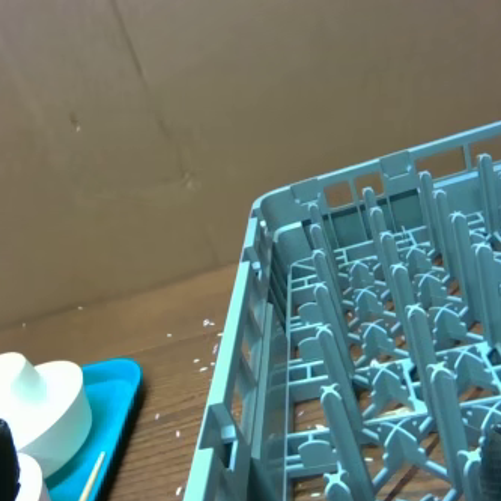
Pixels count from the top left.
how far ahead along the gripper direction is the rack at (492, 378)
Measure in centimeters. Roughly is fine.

19 centimeters in the pointing direction.

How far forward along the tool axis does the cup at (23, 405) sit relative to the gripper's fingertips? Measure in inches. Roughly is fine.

Close to 9 inches.

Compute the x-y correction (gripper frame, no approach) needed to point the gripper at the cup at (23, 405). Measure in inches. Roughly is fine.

The in-plane displacement from the gripper axis to the cup at (23, 405) amounts to 7 inches to the left and 7 inches down.

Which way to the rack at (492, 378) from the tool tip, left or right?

From what I can see, right.

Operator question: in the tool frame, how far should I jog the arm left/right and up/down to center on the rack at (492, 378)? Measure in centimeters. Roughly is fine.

Move the gripper 16 centimeters to the right and 12 centimeters down.

